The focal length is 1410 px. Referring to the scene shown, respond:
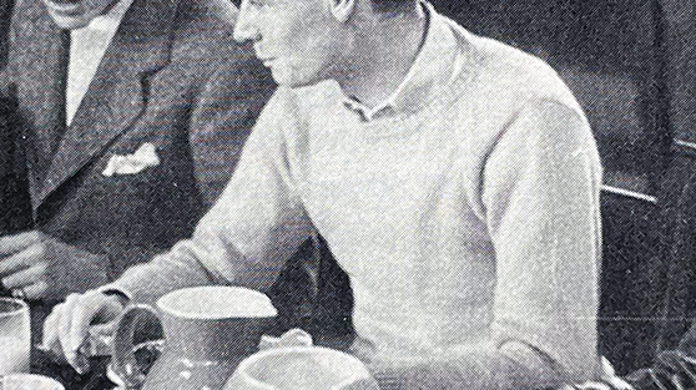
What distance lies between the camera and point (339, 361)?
1.28 metres

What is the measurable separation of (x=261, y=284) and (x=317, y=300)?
0.23 feet

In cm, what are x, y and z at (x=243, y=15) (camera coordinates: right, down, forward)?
(-12, -20, 159)

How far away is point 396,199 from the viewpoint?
1.61m

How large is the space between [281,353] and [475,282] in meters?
0.36

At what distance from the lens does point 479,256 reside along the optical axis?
62.2 inches

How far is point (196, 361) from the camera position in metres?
1.35

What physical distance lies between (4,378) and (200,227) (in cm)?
29

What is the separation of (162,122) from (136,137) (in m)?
0.04

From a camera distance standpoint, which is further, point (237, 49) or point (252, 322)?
point (237, 49)

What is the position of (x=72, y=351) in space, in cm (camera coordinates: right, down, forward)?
(-31, 18, 158)

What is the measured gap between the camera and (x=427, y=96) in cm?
158

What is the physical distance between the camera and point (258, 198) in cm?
165

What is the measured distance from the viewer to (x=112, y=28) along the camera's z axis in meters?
1.66

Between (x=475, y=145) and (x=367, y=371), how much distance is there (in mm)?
383

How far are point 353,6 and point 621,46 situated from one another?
31cm

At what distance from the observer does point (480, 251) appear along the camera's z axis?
5.18 ft

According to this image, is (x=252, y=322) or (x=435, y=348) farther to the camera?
(x=435, y=348)

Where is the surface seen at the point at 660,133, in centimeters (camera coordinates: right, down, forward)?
(35, -7, 158)

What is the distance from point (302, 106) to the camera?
1.61 m
